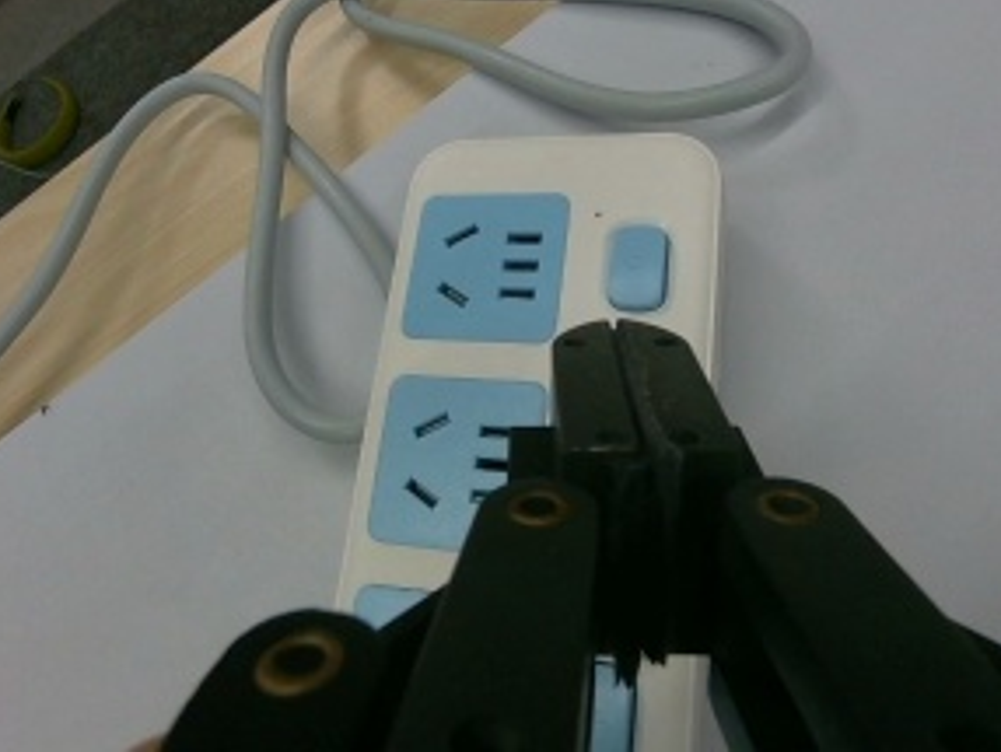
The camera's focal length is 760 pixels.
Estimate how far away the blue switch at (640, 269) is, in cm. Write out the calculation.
True size ≈ 1.2 cm
Edges: (607, 269), (666, 269)
Apparent size = 666 - 607 = 59 px
Distance from the camera = focal length × true size / apparent size = 760 × 1.2 / 59 = 15.5 cm
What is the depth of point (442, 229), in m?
0.17
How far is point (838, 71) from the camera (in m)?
0.19
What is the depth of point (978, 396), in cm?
16.2
